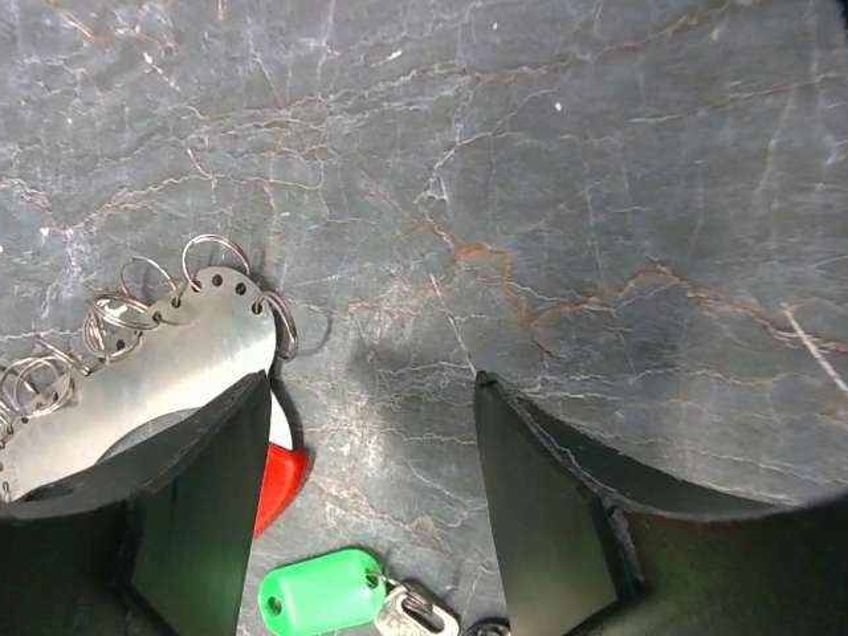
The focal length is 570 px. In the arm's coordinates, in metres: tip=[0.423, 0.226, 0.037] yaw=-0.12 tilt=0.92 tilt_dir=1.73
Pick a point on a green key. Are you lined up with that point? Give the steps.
Green key: at (319, 595)
Spot straight below the gripper: (400, 374)
Offset right in the picture ≈ -0.027 m
Offset up in the picture ≈ -0.071 m
Picture right, in the arm's axes = (cos(yaw), sin(yaw)) = (cos(-0.12), sin(-0.12)) = (0.993, -0.120)
Picture up, in the arm's axes = (-sin(yaw), cos(yaw)) = (0.120, 0.993)
Move = offset right × picture right + offset up × picture up = -0.027 × (0.993, -0.120) + (-0.071) × (0.120, 0.993) = (-0.035, -0.067) m
Goal = tip + move = (0.423, 0.226) + (-0.035, -0.067) = (0.388, 0.159) m
Distance to move = √((-0.035)² + (-0.067)²) = 0.076 m
Lined up (within 0.02 m)? 0.076 ≥ 0.02, so no
